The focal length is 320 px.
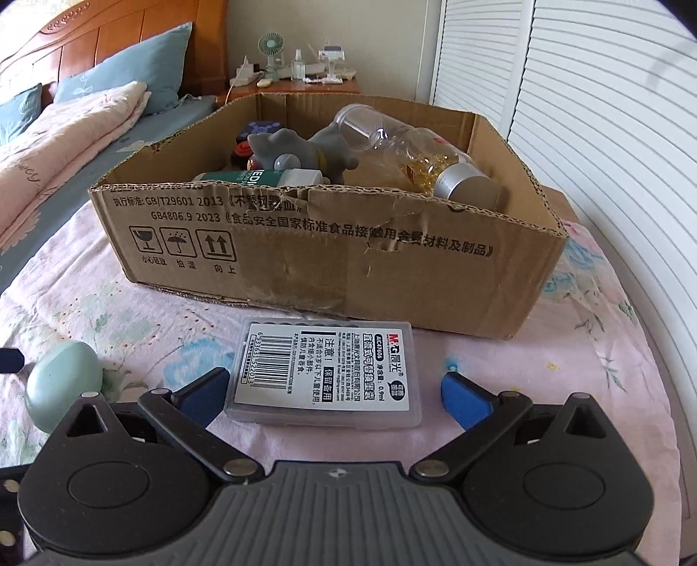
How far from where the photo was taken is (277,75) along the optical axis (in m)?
1.006

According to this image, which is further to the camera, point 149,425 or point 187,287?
point 187,287

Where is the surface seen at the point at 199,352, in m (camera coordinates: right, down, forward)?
(-0.074, 0.028, 0.163)

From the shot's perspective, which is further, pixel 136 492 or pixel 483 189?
pixel 483 189

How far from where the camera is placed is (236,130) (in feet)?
0.948

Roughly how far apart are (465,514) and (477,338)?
0.141 meters

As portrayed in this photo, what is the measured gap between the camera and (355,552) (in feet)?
0.120

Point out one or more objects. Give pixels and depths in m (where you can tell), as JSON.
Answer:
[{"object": "clear bottle", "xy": [392, 139]}, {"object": "grey toy", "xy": [296, 152], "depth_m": 0.196}, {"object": "clear plastic case", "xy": [327, 374]}, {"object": "cardboard box", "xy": [330, 257], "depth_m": 0.146}]

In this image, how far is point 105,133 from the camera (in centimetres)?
66.2

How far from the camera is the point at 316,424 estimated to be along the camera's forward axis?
0.135 meters

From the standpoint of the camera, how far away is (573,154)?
0.378m

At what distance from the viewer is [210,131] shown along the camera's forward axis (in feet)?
0.812

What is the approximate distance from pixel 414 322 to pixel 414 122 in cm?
24.9

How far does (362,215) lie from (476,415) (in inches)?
3.44

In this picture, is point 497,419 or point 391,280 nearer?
point 497,419

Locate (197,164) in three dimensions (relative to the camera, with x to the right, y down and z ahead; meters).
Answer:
(-0.119, -0.115, 0.242)

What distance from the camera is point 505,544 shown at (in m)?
0.035

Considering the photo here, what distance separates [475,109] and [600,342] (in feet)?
2.867
